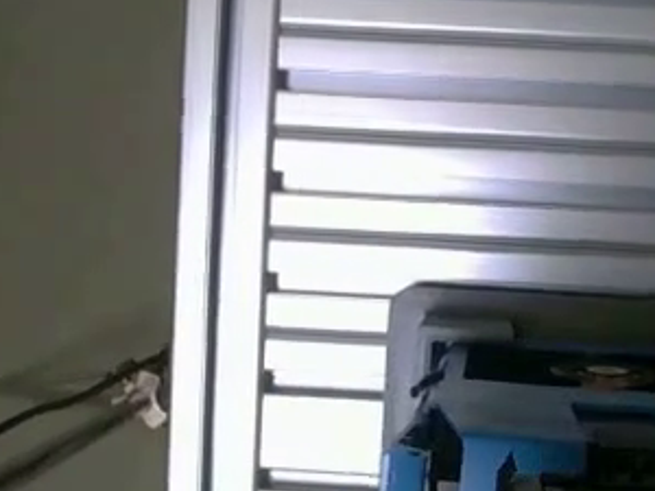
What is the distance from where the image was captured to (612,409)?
0.210 meters

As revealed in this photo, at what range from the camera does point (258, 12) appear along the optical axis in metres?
0.348

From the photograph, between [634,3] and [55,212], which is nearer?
[634,3]

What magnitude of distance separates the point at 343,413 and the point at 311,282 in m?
0.053

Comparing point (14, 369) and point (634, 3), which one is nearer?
point (634, 3)

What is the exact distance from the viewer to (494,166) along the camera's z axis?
33.2cm

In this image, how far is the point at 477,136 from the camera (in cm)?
33.4

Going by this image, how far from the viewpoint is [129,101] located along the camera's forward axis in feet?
3.756

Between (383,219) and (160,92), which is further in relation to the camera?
(160,92)

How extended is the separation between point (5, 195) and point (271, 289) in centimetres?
91.2

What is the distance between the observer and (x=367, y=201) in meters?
0.342

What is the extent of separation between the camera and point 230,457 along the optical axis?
35.4 cm

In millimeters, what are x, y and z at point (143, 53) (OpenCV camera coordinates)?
(-227, -242, 1140)

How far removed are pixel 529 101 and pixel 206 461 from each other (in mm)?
192

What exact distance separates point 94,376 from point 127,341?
0.060 m

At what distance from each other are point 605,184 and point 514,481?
7.58 inches

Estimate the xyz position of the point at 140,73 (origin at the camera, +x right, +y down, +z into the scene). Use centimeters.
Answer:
(-23.0, -21.7, 114.1)

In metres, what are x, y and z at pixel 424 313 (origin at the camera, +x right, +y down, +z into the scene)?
(0.038, 0.026, 0.330)

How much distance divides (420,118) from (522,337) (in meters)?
0.094

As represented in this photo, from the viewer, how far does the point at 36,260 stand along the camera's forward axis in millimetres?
1170

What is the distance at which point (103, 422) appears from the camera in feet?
3.902
